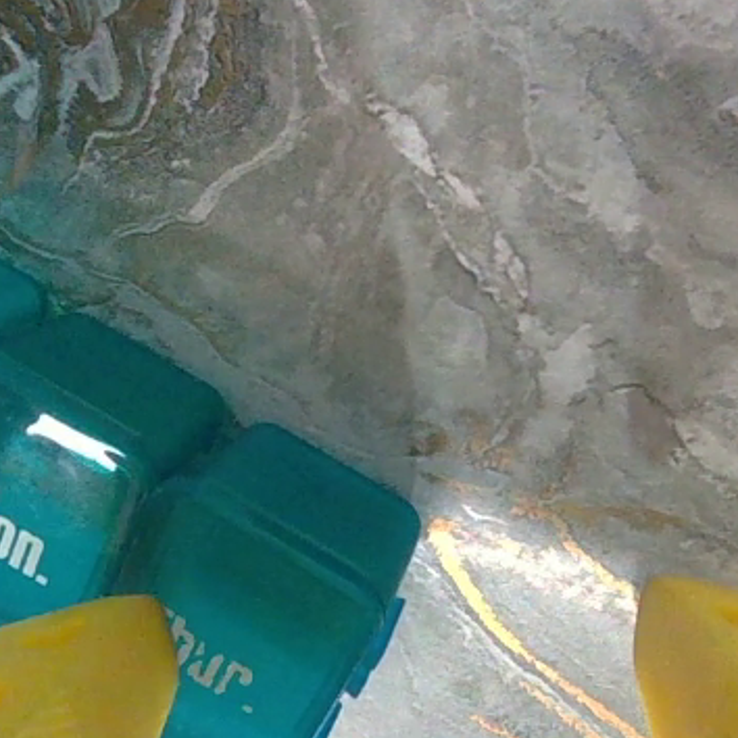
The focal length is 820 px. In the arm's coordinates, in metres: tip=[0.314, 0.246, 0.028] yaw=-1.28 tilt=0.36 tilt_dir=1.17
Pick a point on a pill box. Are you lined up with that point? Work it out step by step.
Pill box: pixel (32, 484)
Going straight down, the gripper lands at: (397, 623)
Error right in the image ≈ -0.039 m
Error up in the image ≈ 0.018 m
Image right, in the arm's axes = (cos(yaw), sin(yaw)) = (cos(-1.28), sin(-1.28)) = (0.287, -0.958)
Image up, in the arm's axes = (-sin(yaw), cos(yaw)) = (0.958, 0.287)
Move = error right × image right + error up × image up = -0.039 × (0.287, -0.958) + 0.018 × (0.958, 0.287) = (0.006, 0.043) m
Target = tip + move = (0.314, 0.246) + (0.006, 0.043) = (0.320, 0.289) m
Length of the move = √(0.006² + 0.043²) = 0.043 m
Lined up (within 0.02 m)? 0.043 ≥ 0.02, so no
